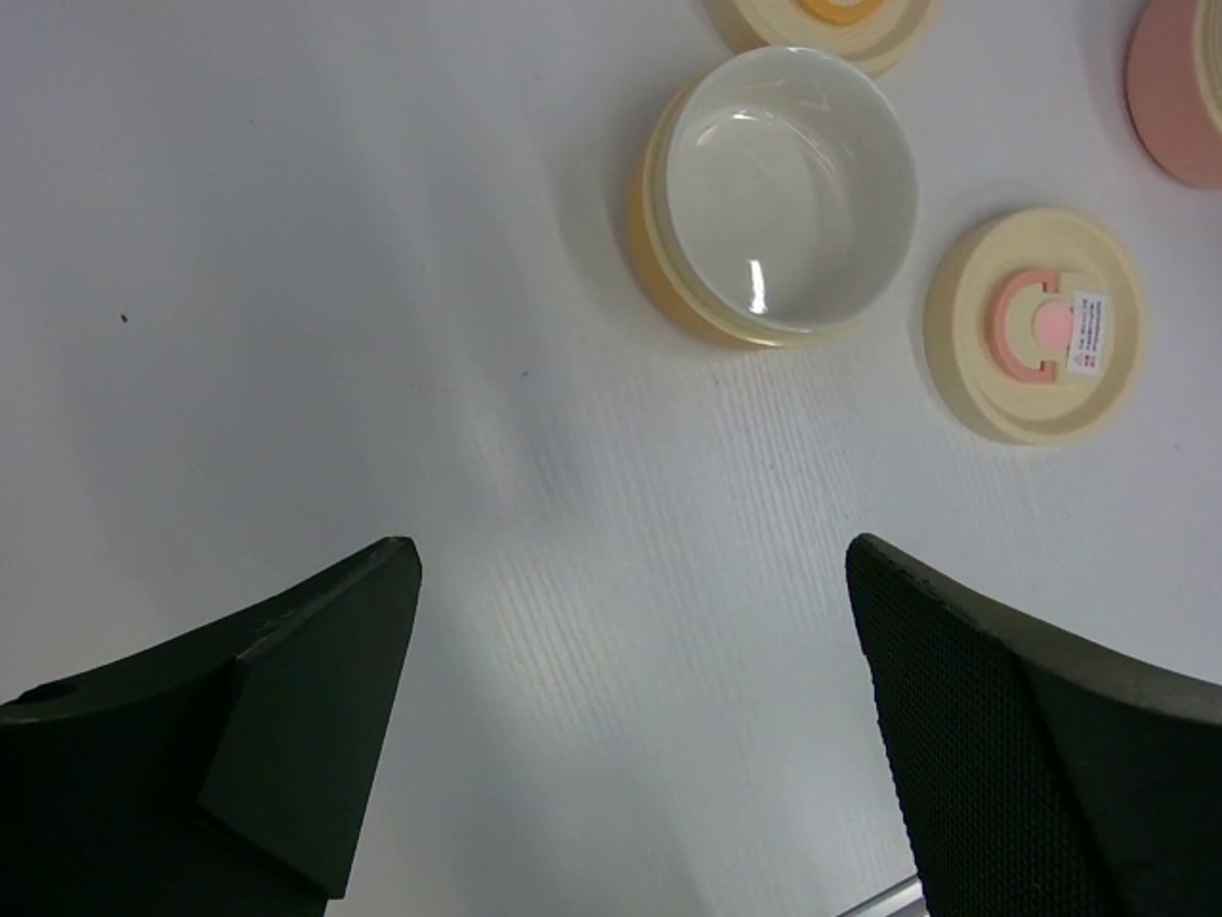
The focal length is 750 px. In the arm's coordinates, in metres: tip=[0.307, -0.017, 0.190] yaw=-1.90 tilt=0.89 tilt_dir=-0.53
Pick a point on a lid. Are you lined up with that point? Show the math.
Lid: pixel (1035, 323)
Spot straight below the gripper: (535, 505)
Error right in the image: about 0.239 m
Error up in the image: about 0.084 m
Image right, in the arm's axes = (cos(yaw), sin(yaw)) = (cos(-1.90), sin(-1.90)) = (-0.323, -0.946)
Image up, in the arm's axes = (-sin(yaw), cos(yaw)) = (0.946, -0.323)
Move = error right * image right + error up * image up = 0.239 * (-0.323, -0.946) + 0.084 * (0.946, -0.323) = (0.002, -0.253) m
Goal = tip + move = (0.307, -0.017) + (0.002, -0.253) = (0.309, -0.270) m
Length of the move = sqrt(0.002^2 + (-0.253)^2) = 0.253 m
Lined up (within 0.02 m)? 0.253 >= 0.02, so no
